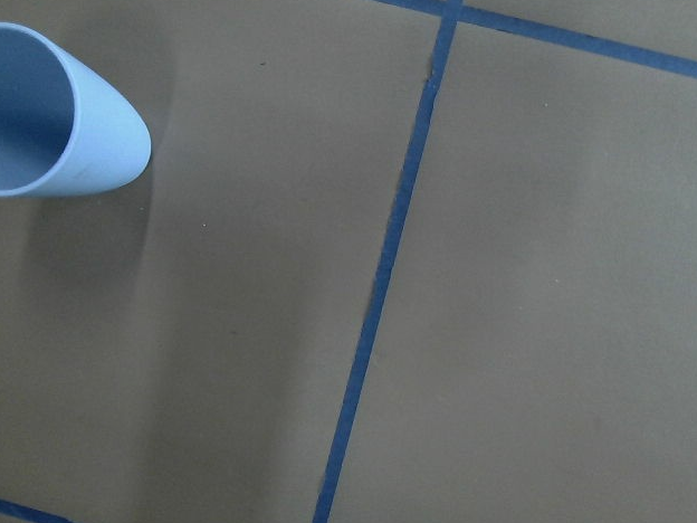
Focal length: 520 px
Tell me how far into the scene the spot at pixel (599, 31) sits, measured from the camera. about 12.6 inches
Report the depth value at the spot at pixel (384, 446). about 13.5 inches
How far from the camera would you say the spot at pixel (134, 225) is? about 13.5 inches
